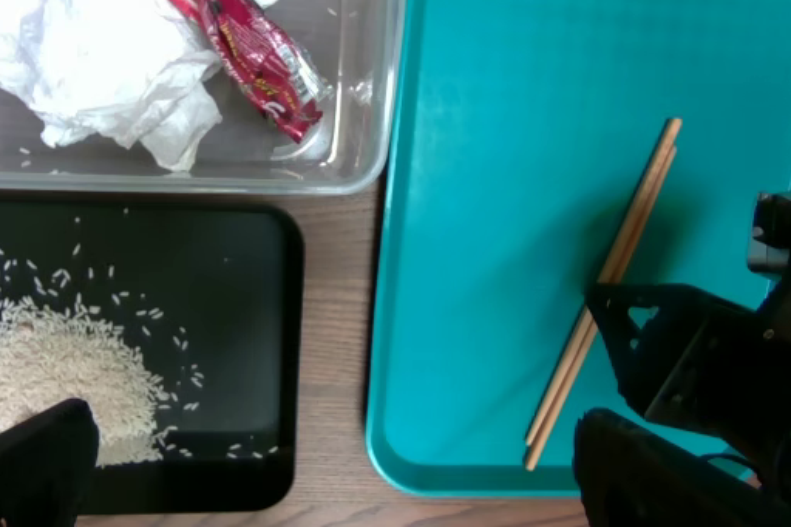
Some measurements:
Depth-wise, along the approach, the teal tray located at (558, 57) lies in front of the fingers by 264 millimetres.
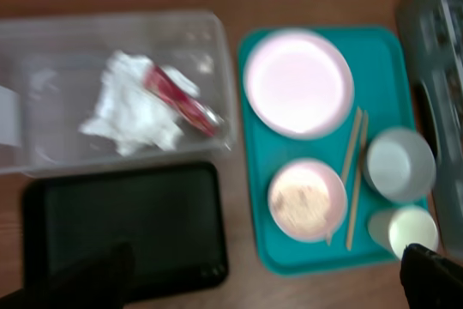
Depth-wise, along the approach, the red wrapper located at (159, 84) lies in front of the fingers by 345 millimetres.
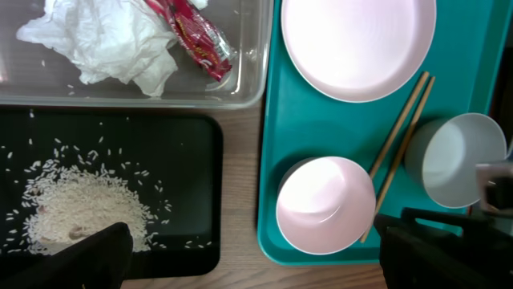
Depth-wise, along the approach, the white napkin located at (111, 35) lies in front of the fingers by 178 millimetres.
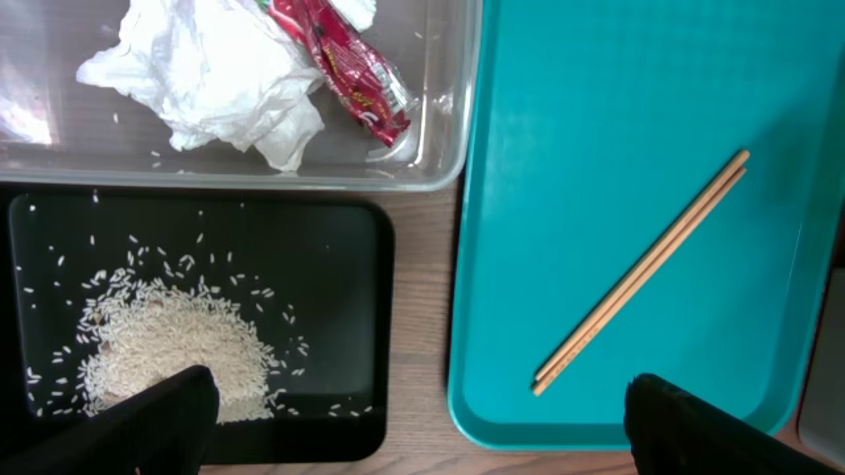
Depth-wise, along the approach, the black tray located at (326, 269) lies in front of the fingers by 203 millimetres.
